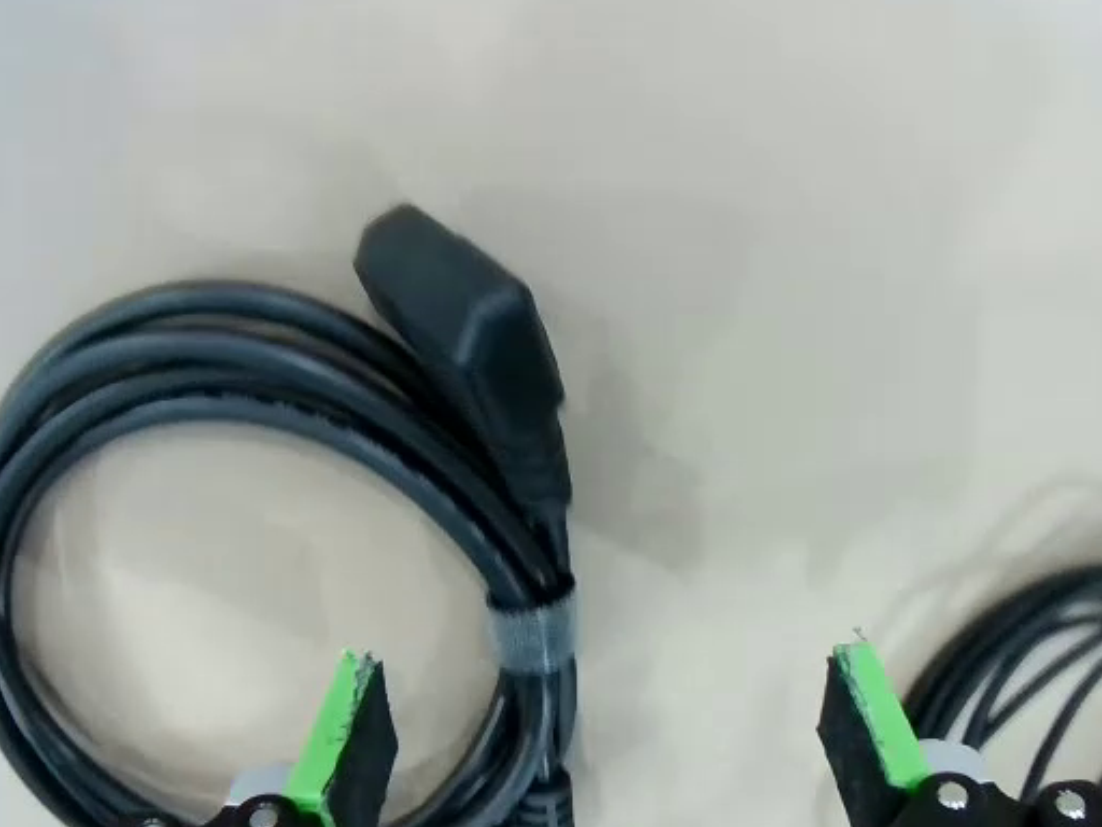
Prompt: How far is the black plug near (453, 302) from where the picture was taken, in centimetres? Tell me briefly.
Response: The distance between the lens and the black plug near (453, 302) is 10.9 cm.

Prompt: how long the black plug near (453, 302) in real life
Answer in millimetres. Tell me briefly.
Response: A ruler laid along the black plug near (453, 302) would read about 51 mm.

